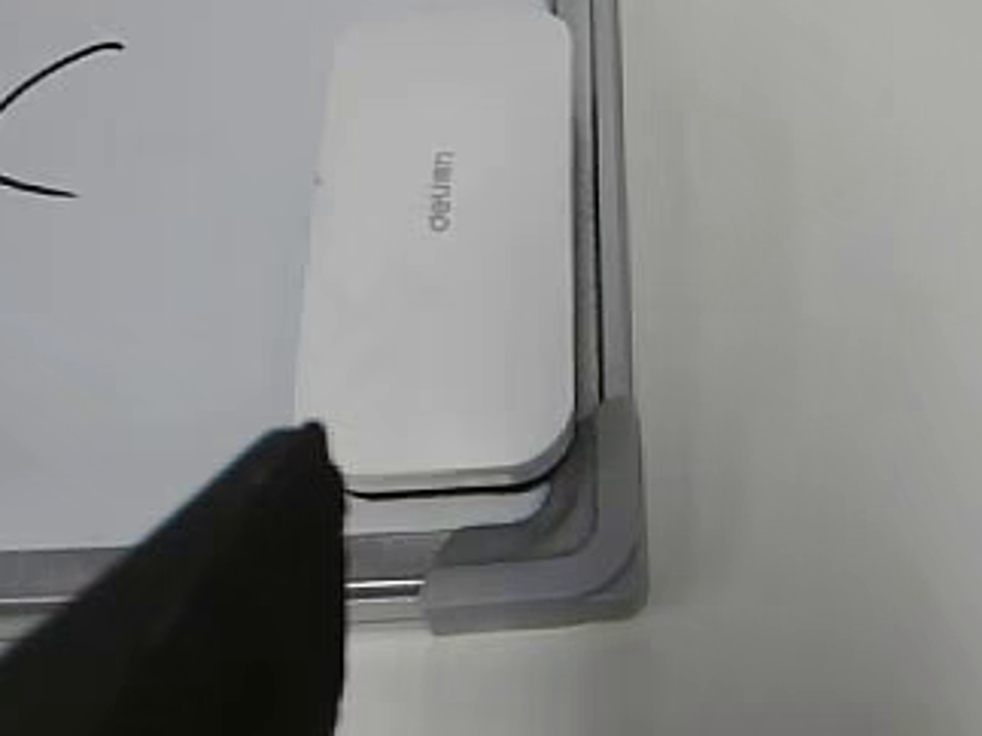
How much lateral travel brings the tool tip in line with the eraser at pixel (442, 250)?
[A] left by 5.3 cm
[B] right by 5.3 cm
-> A
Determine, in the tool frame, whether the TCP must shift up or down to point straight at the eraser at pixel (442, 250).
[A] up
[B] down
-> B
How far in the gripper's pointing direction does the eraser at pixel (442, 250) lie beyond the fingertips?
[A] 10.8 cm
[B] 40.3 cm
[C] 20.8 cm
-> C
